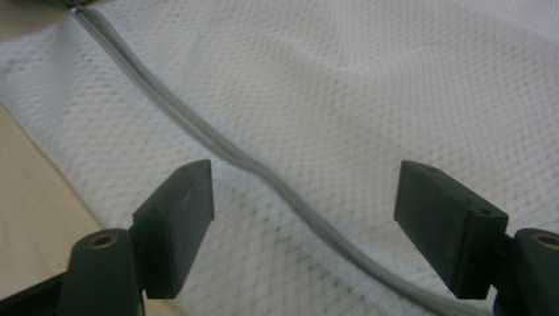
Pixel <545, 92> vs pixel <447, 292>: how much deeper into the scene is the first? Tell me briefly.

The depth gap between pixel <447, 292> and the farther pixel <545, 92> is 8 cm.

From this vantage point, how far off is the zipper at <264, 171>? Tell me briefly.

The zipper at <264, 171> lies at roughly 16 cm from the camera.

Depth estimate for pixel <380, 26>, please. Tell me briefly.

Looking through the camera, pixel <380, 26> is about 24 cm away.

Pixel <182, 173> is less than 20 cm from camera, true?

yep

Work out how far pixel <102, 173> is from the camera's viewpoint. Tell me briefly.

The z-distance from the camera to pixel <102, 173> is 16 cm.

In the actual world, pixel <380, 26> is how far from the zipper at <264, 171>? Tell me briefly.

Measured in 3D, the distance from pixel <380, 26> to the zipper at <264, 171> is 18 cm.

Quick check: how far is pixel <102, 173> from pixel <132, 200>? Tell me briefly.

The estimated distance from pixel <132, 200> to pixel <102, 173> is 3 cm.

